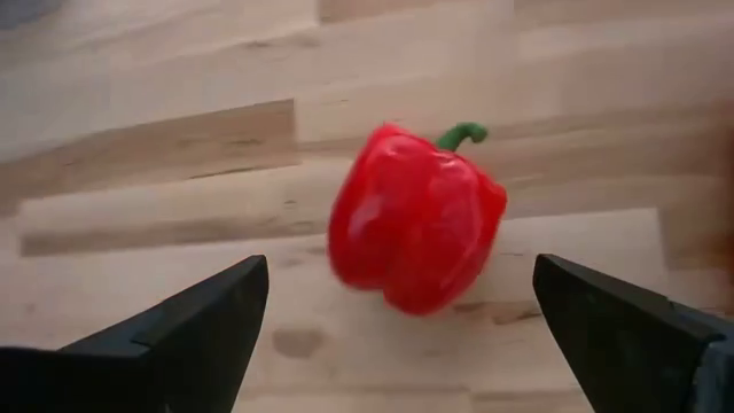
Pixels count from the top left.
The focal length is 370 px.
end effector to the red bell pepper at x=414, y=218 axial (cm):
5
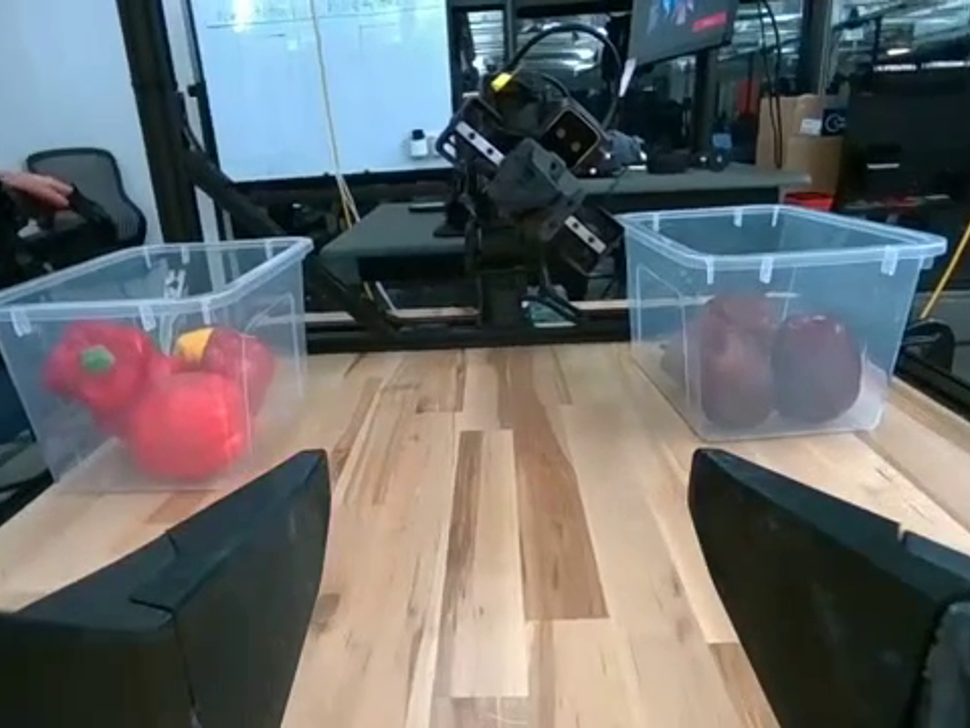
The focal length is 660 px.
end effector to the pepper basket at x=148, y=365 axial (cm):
33
